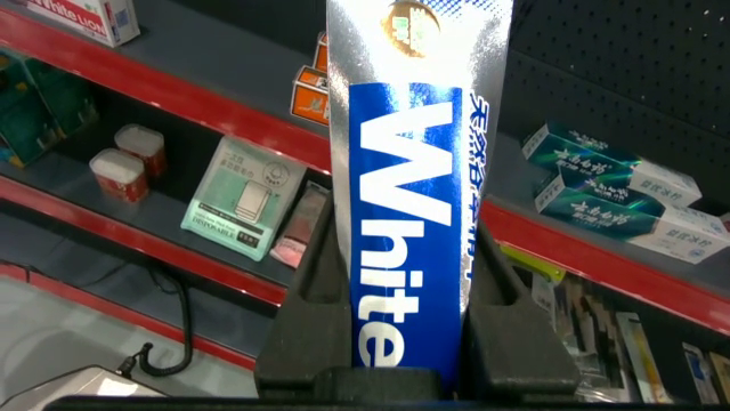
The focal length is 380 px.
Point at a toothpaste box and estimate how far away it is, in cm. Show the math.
Location: (556, 147)
Endpoints: (528, 138), (698, 198)
Apparent size = sqrt((698 - 528)**2 + (198 - 138)**2) = 180 px
Actual size ~ 22.3 cm
Depth = focal length * actual size / apparent size = 380 * 22.3 / 180 = 47.1 cm
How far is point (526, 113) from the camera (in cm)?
57.4
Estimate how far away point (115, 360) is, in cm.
100.8
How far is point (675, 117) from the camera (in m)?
0.60
